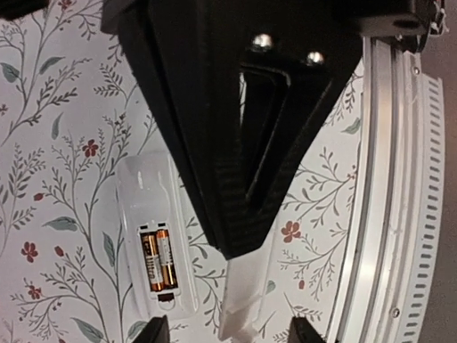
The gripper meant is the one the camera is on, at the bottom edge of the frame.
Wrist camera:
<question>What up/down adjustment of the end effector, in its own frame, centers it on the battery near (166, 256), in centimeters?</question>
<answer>Down by 5.9 cm.</answer>
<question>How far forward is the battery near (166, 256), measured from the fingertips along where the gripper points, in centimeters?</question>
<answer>11.1 cm.</answer>
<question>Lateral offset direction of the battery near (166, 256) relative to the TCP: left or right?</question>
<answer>Left.</answer>
